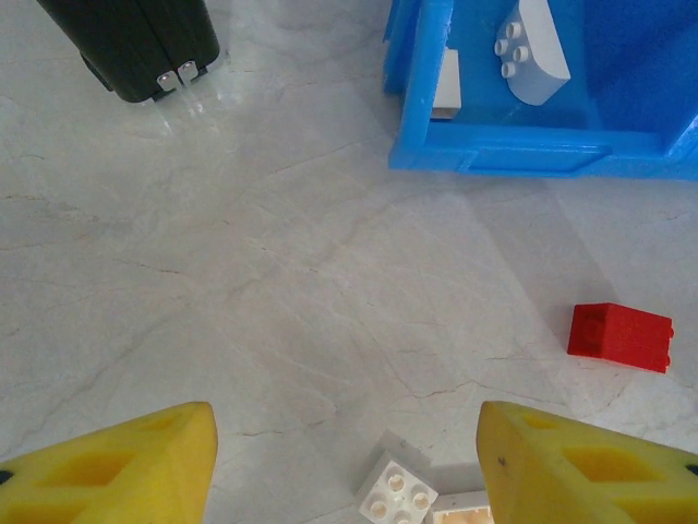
Suppose a straight sweep across the picture passes the red brick seen at (621, 335) and then the black bar. Does it end on the left or right side? -> left
If arms enter from the left and right edges of the photo and the nearer arm always does the grasp, should the right arm take the black bar? -> no
Would the test x > width / 2 evaluate to true for the red brick seen at (621, 335)? -> yes
